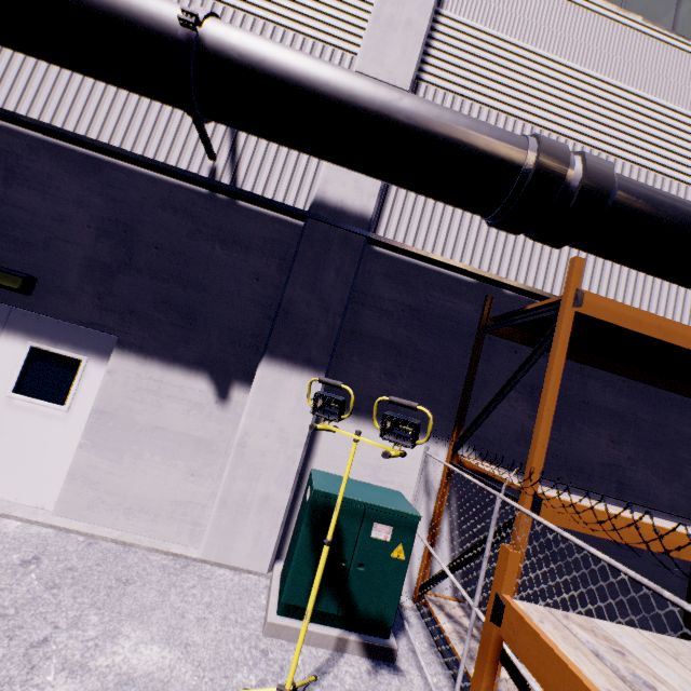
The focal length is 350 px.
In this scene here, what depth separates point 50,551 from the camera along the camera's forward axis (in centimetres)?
399

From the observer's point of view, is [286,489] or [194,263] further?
[194,263]

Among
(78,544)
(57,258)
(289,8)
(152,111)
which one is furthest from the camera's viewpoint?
(289,8)

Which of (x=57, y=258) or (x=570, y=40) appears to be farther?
(x=570, y=40)

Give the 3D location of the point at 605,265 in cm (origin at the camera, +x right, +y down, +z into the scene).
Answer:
(453, -140, 603)

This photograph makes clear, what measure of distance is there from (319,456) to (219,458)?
4.64ft

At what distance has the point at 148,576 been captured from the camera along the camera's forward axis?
405 centimetres

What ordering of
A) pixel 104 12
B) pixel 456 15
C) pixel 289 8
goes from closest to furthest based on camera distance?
pixel 104 12 < pixel 289 8 < pixel 456 15

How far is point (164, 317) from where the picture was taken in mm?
5004

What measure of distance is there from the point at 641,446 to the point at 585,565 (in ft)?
7.09

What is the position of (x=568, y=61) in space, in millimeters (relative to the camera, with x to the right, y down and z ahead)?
(4079, -5204, 6320)

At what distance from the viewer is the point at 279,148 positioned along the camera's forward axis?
17.9 ft

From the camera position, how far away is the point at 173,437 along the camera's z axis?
4.87 meters

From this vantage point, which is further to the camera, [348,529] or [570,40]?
[570,40]

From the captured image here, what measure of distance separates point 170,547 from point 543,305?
19.0ft

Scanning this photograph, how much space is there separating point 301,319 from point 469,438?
10.5 feet

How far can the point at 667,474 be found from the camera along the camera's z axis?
5816 mm

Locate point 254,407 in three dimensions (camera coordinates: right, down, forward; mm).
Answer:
(-1280, 871, 4848)

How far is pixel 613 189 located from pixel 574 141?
2.65 m

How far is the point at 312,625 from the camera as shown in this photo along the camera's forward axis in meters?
3.77

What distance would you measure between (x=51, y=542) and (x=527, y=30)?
1078 cm

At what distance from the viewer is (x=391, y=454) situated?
9.08 feet

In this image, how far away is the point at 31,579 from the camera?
11.5ft
